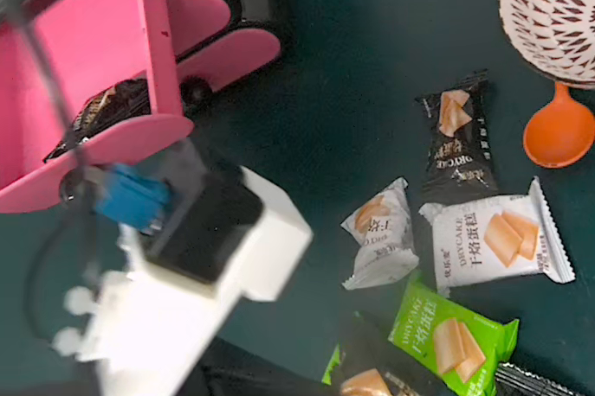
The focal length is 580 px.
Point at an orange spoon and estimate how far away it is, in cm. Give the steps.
Pixel: (559, 135)
Edge pixels: (537, 164), (581, 105)
Size in pixels = √((581 − 537)² + (164 − 105)²) = 74 px
Physical size ≈ 4.2 cm
Depth = focal length × physical size / size in pixels = 580 × 4.2 / 74 = 32.9 cm
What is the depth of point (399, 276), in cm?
38.1
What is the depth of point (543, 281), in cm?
33.2
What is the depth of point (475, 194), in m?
0.369
